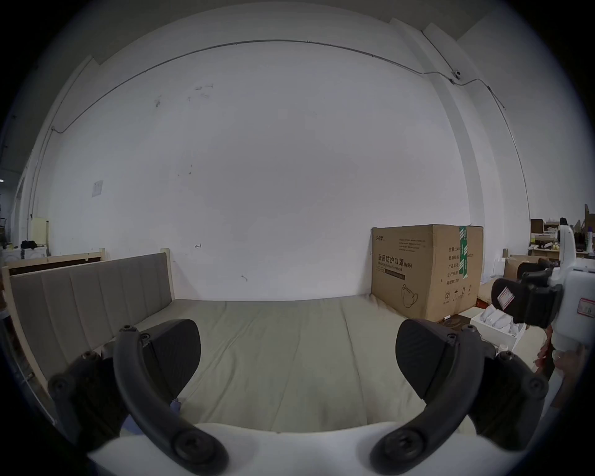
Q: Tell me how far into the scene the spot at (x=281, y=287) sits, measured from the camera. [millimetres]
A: Roughly 1187 mm.
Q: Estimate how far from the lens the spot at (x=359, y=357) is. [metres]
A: Its depth is about 0.524 m.
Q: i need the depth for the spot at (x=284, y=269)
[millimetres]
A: Roughly 1190 mm.
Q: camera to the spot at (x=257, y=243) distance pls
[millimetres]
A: It's 1170 mm away.
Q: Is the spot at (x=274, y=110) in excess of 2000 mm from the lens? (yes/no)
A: no
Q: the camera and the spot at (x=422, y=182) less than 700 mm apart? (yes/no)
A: no
